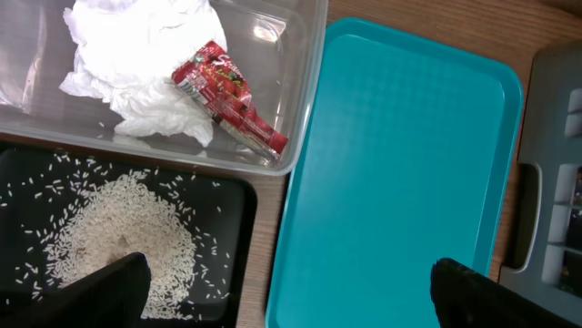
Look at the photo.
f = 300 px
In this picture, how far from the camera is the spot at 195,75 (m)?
0.292 metres.

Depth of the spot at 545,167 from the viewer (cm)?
Estimated at 39.4 centimetres.

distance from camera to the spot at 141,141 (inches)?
Approximately 12.0 inches.

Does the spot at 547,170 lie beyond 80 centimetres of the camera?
nope

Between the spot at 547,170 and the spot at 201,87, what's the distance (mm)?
About 451 millimetres, straight-line.

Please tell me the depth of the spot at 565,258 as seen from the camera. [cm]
Its depth is about 36.4 centimetres.

